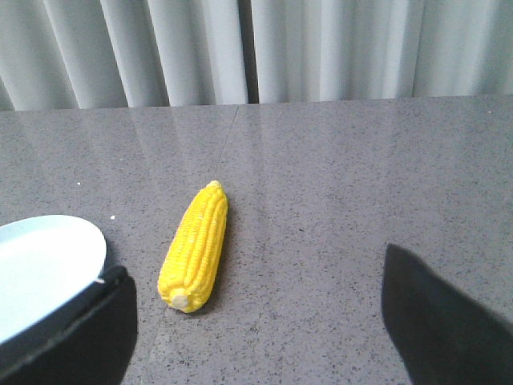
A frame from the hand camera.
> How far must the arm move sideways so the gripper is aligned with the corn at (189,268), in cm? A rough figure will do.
Left by 6 centimetres.
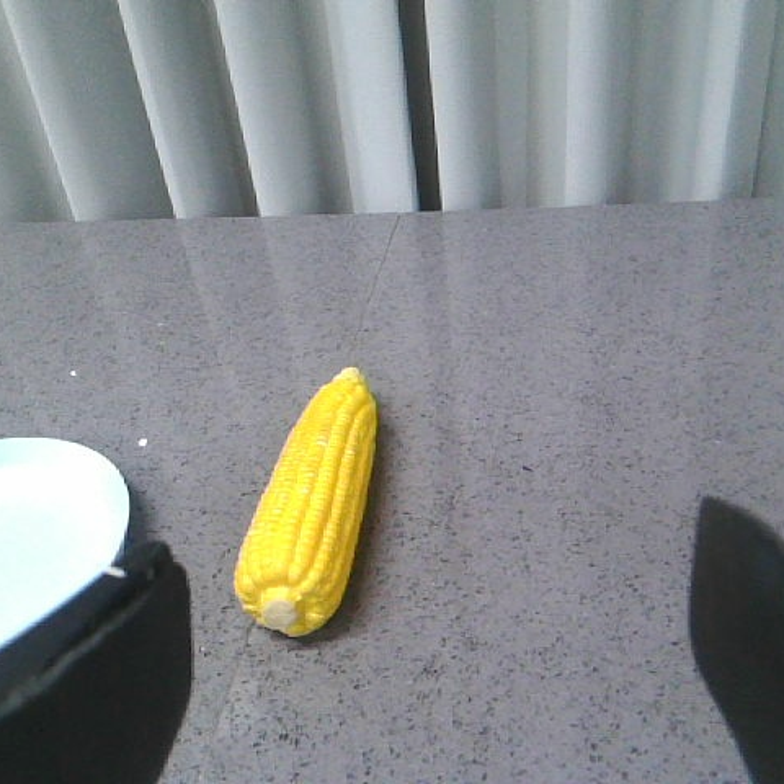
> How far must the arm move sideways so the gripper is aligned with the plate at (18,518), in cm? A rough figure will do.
Left by 23 centimetres.
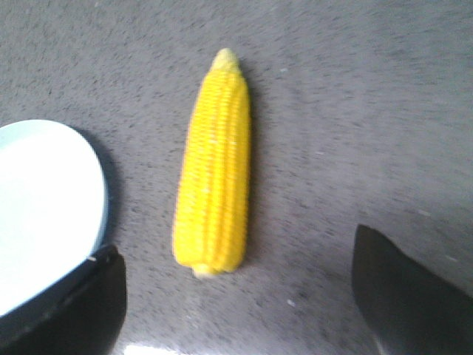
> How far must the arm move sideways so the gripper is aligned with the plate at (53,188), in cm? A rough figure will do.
Left by 17 centimetres.
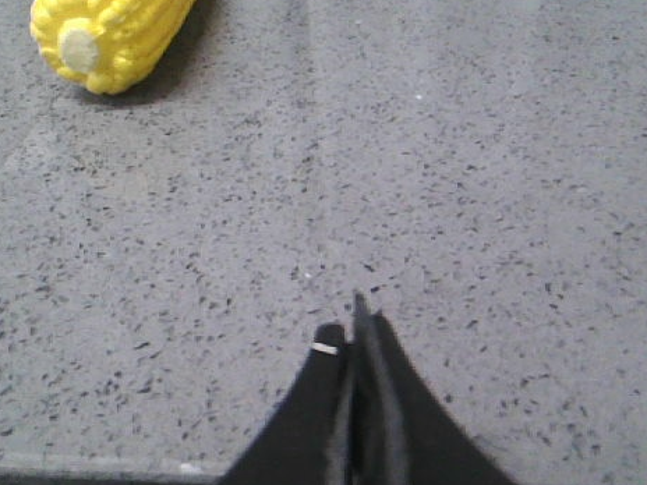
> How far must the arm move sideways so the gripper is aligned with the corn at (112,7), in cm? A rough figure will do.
Left by 9 centimetres.
